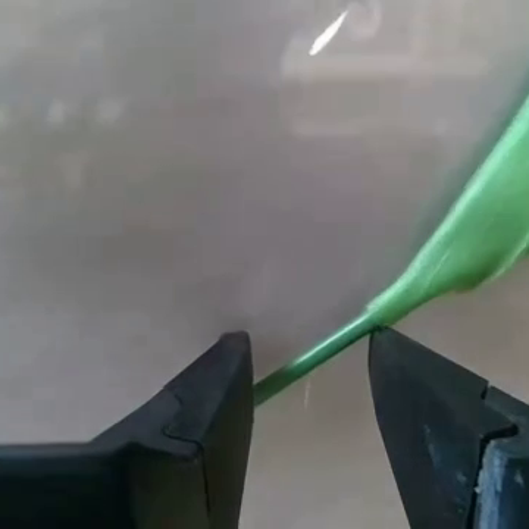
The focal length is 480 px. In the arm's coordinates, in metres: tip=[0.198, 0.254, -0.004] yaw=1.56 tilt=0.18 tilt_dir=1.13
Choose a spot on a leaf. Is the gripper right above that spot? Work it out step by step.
Leaf: pixel (517, 206)
Going straight down, the gripper lands at: (320, 340)
Gap right in the image ~ 0.037 m
Gap up in the image ~ 0.034 m
Image right, in the arm's axes = (cos(yaw), sin(yaw)) = (cos(1.56), sin(1.56)) = (0.011, 1.000)
Image up, in the arm's axes = (-sin(yaw), cos(yaw)) = (-1.000, 0.011)
Move = gap right * image right + gap up * image up = 0.037 * (0.011, 1.000) + 0.034 * (-1.000, 0.011) = (-0.034, 0.037) m
Goal = tip + move = (0.198, 0.254) + (-0.034, 0.037) = (0.164, 0.291) m
Length of the move = sqrt((-0.034)**2 + 0.037**2) = 0.050 m
Lined up (within 0.02 m)? 0.050 >= 0.02, so no
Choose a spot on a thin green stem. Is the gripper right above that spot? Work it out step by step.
Thin green stem: pixel (312, 354)
Going straight down, the gripper lands at: (320, 340)
Gap right in the image ~ -0.001 m
Gap up in the image ~ -0.004 m
Image right, in the arm's axes = (cos(yaw), sin(yaw)) = (cos(1.56), sin(1.56)) = (0.011, 1.000)
Image up, in the arm's axes = (-sin(yaw), cos(yaw)) = (-1.000, 0.011)
Move = gap right * image right + gap up * image up = -0.001 * (0.011, 1.000) + (-0.004) * (-1.000, 0.011) = (0.004, -0.001) m
Goal = tip + move = (0.198, 0.254) + (0.004, -0.001) = (0.202, 0.253) m
Length of the move = sqrt(0.004**2 + (-0.001)**2) = 0.004 m
Lined up (within 0.02 m)? 0.004 < 0.02, so yes
